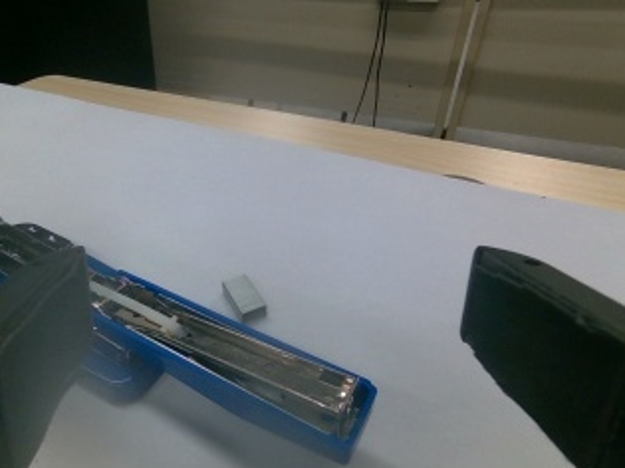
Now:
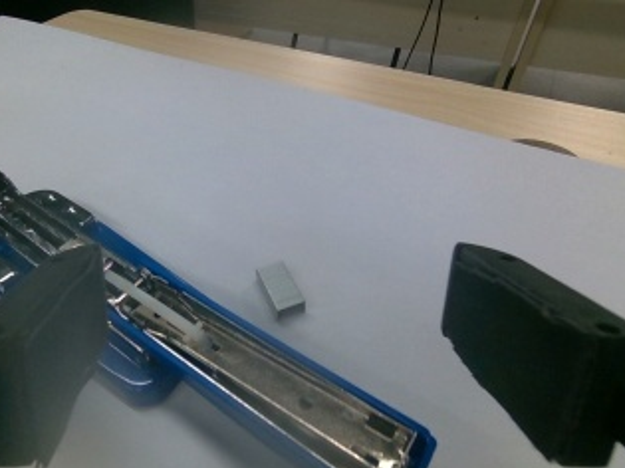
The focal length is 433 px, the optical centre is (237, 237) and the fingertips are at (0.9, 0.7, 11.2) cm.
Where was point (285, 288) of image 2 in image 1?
[248, 296]
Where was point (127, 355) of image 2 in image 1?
[108, 356]
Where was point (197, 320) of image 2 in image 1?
[172, 315]
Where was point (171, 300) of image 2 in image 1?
[149, 301]
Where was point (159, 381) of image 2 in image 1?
[138, 378]
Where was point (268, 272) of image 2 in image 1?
[233, 284]
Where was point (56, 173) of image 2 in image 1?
[34, 210]
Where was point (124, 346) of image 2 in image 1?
[105, 347]
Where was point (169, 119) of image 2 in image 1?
[139, 163]
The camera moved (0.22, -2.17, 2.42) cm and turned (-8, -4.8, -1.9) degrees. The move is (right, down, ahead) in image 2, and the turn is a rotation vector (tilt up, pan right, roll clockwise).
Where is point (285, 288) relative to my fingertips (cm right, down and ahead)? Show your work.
In image 1: (248, 296)
Lens distortion: small
Corrected for the turn = (248, 296) rotated by (8, 4.8, 1.9) degrees = (283, 236)
Shift in y = 236 - 288 = -52 px
Pixels from centre = 236 - 237 = -1 px
Depth = (focal length × move down - pixels from centre × move ahead) / shift = (433 × (-2.17) - (-1) × 2.42) / (-52) = (-939.61 - (-2.42)) / (-52) = -937.19 / (-52) = 18.0 cm
Right of the camera = (x - centre x) × depth / focal length = (285 - 237) × 18.0 / 433 = 2.0 cm
Down from the camera = (y - centre y) × depth / focal length = (288 - 237) × 18.0 / 433 = 2.1 cm
Offset = (right, down, depth) - fingertips = (2.0, 2.1, 18.0) - (0.9, 0.7, 11.2) = (1.1, 1.4, 6.8) cm
Between the fingers? no
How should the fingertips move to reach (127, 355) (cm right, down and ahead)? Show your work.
In image 1: (108, 356)
Lens distortion: small
Corrected for the turn = (108, 356) rotated by (8, 4.8, 1.9) degrees = (147, 288)
Shift in y = 288 - 355 = -67 px
Pixels from centre = 288 - 237 = 51 px
Depth = (focal length × move down - pixels from centre × move ahead) / shift = (433 × (-2.17) - 51 × 2.42) / (-67) = (-939.61 - 123.42) / (-67) = -1063.03 / (-67) = 15.9 cm
Right of the camera = (x - centre x) × depth / focal length = (127 - 237) × 15.9 / 433 = -4.0 cm
Down from the camera = (y - centre y) × depth / focal length = (355 - 237) × 15.9 / 433 = 4.3 cm
Offset = (right, down, depth) - fingertips = (-4.0, 4.3, 15.9) - (0.9, 0.7, 11.2) = (-4.9, 3.6, 4.7) cm
Between the fingers? no
